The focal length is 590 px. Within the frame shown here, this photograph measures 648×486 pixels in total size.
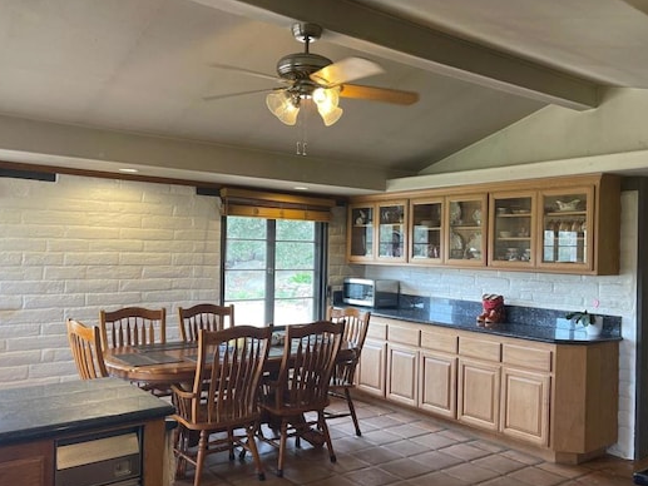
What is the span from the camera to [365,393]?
5431 mm

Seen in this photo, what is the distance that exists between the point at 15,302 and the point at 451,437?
3.29 metres

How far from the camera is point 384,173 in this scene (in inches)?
214

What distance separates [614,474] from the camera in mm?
3728

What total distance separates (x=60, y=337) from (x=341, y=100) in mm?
2638

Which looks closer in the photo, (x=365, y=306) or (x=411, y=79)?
(x=411, y=79)

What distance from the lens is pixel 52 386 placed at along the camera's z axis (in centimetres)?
229

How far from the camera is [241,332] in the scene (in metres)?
3.37

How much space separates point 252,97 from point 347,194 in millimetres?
2139

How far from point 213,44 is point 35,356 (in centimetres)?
261

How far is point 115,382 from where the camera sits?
2406 mm

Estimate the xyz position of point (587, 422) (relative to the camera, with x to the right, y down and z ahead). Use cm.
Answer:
(175, 120, 387)

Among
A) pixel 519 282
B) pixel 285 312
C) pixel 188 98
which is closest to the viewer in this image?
pixel 188 98

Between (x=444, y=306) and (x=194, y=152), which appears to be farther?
(x=444, y=306)

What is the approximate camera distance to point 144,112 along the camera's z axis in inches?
150

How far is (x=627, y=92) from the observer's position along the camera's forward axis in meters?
3.85

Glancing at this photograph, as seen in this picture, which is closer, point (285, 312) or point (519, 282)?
point (519, 282)

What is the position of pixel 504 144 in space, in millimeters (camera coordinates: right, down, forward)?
(1446, -788, 4696)

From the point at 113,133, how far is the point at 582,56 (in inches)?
114

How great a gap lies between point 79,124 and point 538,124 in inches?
127

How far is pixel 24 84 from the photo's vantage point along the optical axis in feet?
11.0

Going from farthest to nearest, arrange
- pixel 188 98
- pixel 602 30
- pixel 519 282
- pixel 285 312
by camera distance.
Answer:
pixel 285 312 → pixel 519 282 → pixel 188 98 → pixel 602 30

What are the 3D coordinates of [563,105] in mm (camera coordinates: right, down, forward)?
(1611, -924, 3932)
